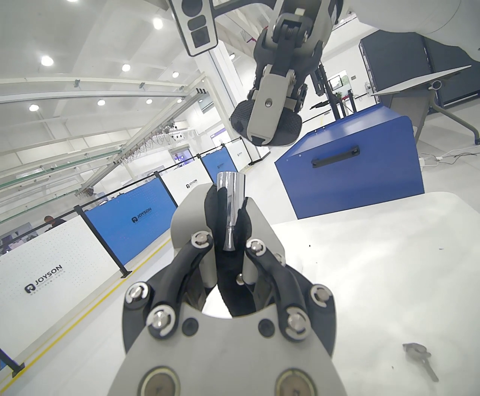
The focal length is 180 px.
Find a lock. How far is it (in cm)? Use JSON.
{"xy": [230, 210], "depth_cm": 11.1}
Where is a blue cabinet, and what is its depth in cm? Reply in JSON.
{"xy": [348, 164], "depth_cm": 56.1}
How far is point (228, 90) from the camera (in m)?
5.267
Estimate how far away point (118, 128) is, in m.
5.941
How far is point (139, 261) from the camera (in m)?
2.985
